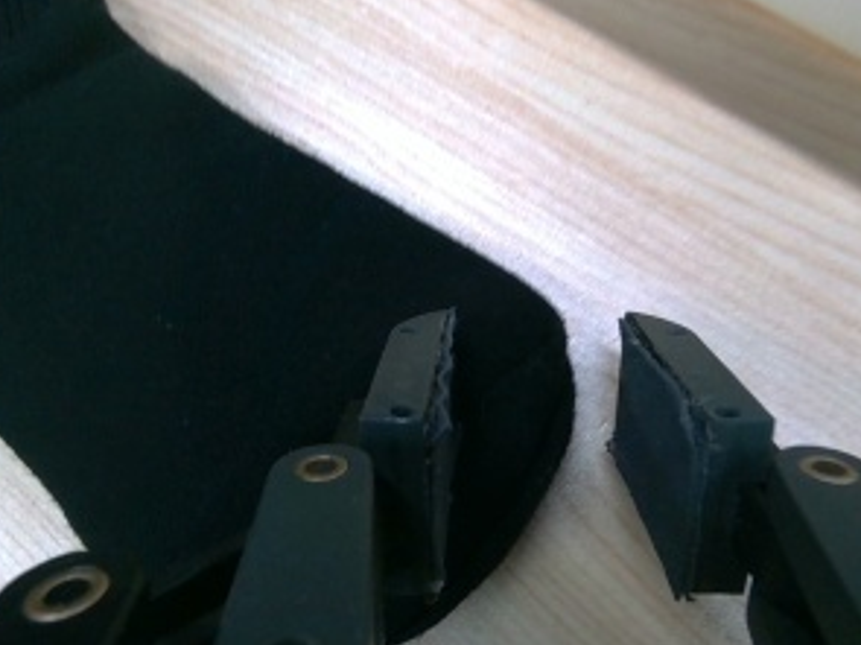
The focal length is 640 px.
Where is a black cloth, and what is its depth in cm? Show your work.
Location: (138, 275)
Endpoints: (38, 476), (273, 138)
Span in the image = sqrt((273 - 38)**2 + (476 - 138)**2) = 412 px
Actual span ~ 8.3 cm
Distance = focal length * actual span / span in the image = 640 * 8.3 / 412 = 12.9 cm
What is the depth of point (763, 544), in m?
0.07
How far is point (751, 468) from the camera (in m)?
0.07
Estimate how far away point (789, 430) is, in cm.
11.3
